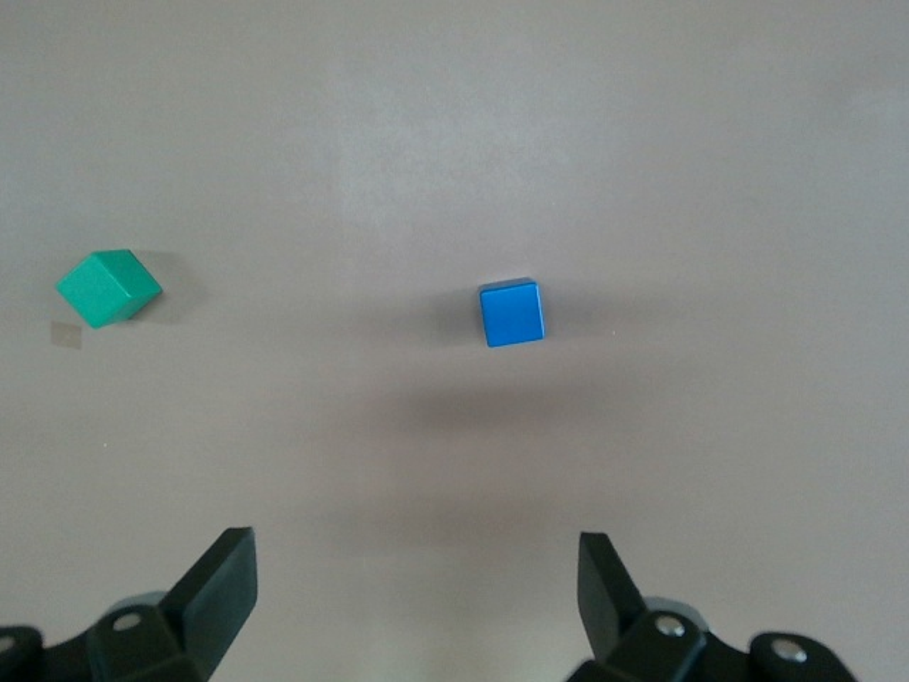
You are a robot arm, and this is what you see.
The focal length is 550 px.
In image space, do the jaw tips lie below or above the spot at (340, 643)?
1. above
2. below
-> 1.
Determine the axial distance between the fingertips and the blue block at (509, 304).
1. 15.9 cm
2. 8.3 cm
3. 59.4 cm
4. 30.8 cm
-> 4.
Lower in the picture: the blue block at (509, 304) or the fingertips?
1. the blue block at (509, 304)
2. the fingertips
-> 2.
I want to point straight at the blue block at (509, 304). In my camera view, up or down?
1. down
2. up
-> 2.
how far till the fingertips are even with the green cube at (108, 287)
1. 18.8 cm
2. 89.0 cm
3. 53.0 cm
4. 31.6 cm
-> 4.
